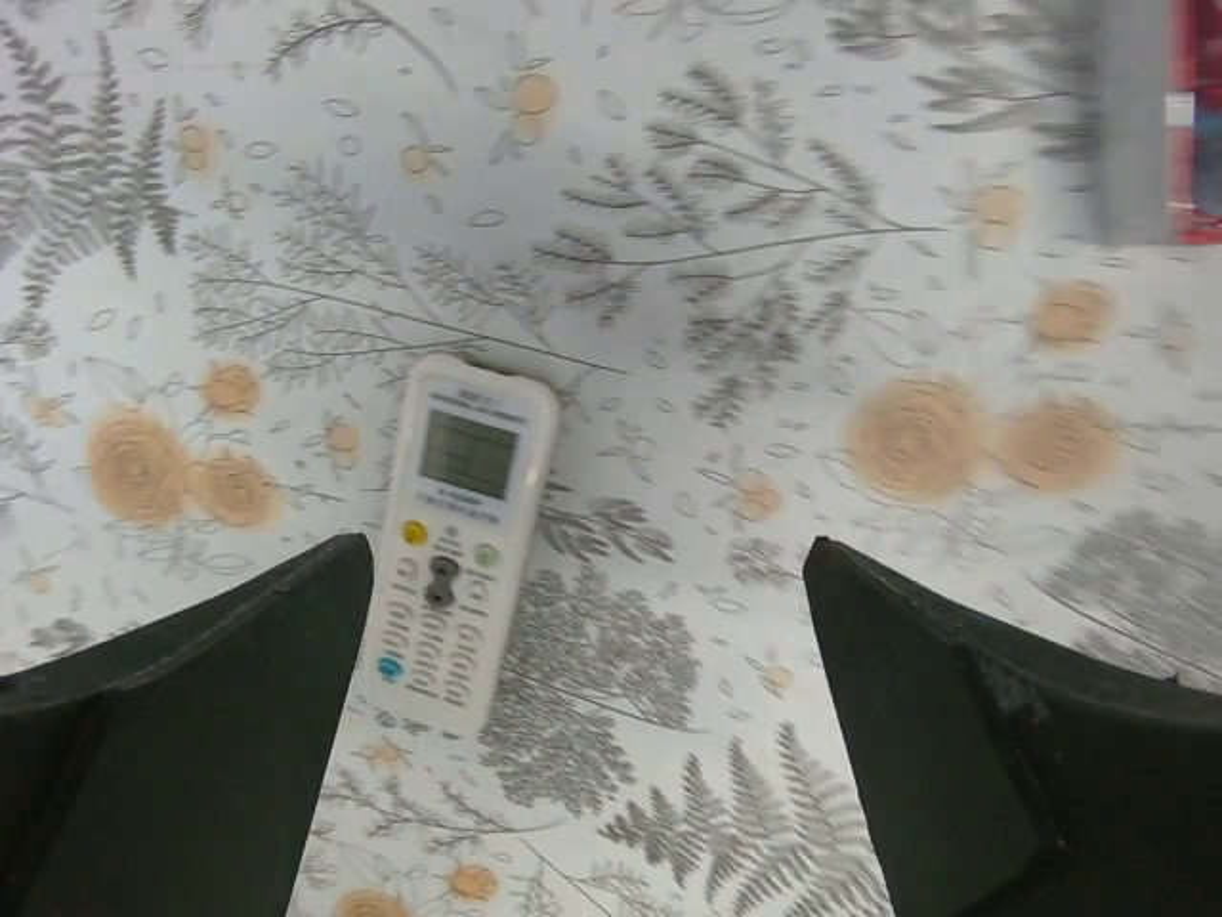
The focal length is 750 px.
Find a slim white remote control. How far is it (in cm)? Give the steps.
Pixel: (478, 428)
Opposite edges: (384, 528), (523, 561)
Size in the image = √((523 − 384)² + (561 − 528)²) = 143 px
Physical size ≈ 4.8 cm
Depth = focal length × physical size / size in the image = 750 × 4.8 / 143 = 25.2 cm
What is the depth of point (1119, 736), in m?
0.062
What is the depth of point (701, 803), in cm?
28.1
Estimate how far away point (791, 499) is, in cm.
24.4
